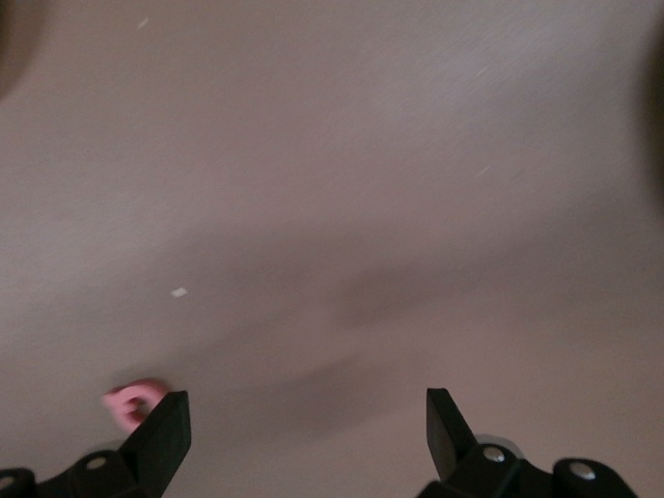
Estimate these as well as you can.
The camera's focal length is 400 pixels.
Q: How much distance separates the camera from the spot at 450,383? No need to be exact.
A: 234 millimeters
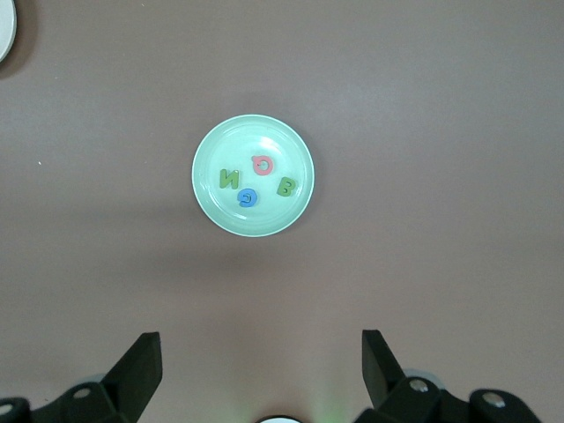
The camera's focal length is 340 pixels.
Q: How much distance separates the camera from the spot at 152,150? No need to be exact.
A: 570 millimeters
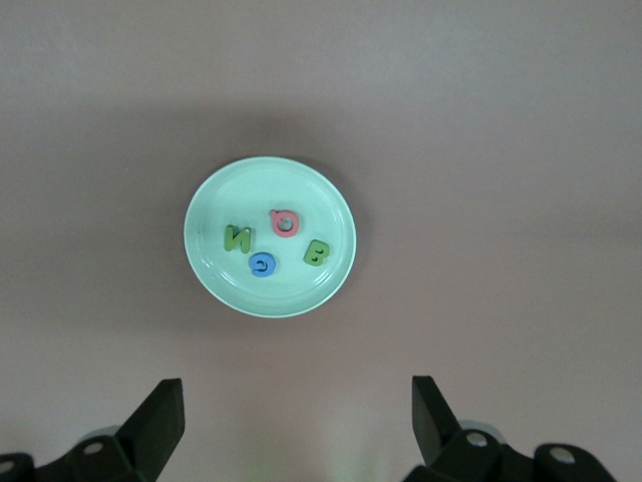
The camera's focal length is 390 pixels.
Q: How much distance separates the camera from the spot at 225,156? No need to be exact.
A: 436 millimeters
